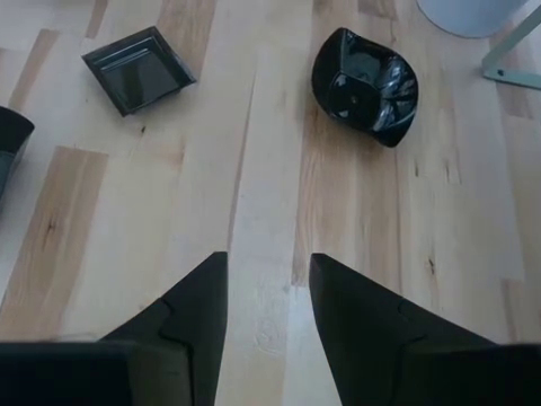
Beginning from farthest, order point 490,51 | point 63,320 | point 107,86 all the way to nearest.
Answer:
point 490,51 → point 107,86 → point 63,320

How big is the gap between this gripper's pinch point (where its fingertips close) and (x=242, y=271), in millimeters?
138

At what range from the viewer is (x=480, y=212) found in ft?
0.981

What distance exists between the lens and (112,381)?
1.36 inches

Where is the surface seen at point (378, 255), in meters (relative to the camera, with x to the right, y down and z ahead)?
(0.076, 0.037, 0.268)

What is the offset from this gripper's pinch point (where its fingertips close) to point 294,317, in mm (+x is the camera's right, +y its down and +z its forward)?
(15, 55, 130)

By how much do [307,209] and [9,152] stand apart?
202mm

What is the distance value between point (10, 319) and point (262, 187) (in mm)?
181

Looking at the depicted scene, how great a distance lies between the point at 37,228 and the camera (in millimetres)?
225

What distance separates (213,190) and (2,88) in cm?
17.6

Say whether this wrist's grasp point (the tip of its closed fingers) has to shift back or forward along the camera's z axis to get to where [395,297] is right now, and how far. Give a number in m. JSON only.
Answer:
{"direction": "back", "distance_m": 0.031}

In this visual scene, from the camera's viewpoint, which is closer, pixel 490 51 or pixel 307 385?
pixel 307 385

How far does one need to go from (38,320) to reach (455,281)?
0.279 m

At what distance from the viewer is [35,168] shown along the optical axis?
0.238 meters

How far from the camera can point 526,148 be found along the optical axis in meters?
0.332

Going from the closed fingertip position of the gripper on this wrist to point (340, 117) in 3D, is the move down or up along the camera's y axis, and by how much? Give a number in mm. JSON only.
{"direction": "up", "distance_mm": 82}

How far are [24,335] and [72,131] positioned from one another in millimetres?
141

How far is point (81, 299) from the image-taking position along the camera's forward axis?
0.216 m

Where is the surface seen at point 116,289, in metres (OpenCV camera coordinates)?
(-0.097, 0.055, 0.222)

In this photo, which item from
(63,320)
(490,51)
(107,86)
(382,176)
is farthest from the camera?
(490,51)

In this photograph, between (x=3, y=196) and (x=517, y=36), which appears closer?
(x=3, y=196)

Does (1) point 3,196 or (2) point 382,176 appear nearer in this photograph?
(1) point 3,196

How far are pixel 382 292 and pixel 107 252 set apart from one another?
7.78 inches

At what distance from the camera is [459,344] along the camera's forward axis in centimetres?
6.0

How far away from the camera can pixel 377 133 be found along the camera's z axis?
27.9cm

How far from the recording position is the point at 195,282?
8.2cm

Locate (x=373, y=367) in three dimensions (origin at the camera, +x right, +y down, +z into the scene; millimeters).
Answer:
(19, 31, 70)
